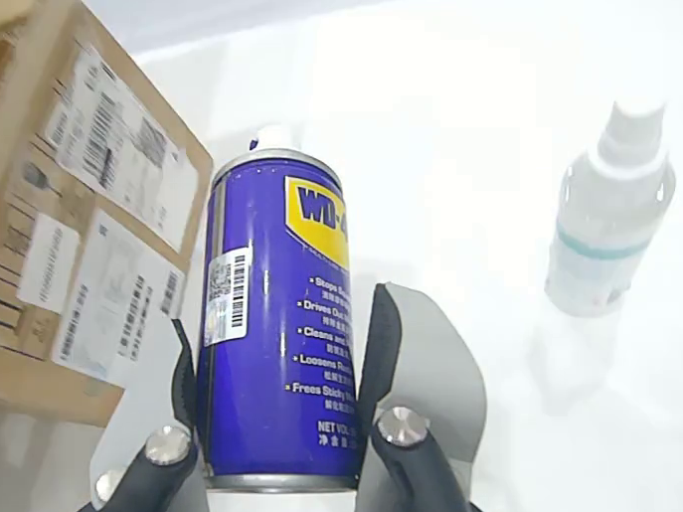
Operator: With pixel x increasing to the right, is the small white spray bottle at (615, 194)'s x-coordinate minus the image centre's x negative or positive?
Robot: Positive.
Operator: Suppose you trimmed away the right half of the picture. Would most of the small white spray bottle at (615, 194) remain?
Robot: No.
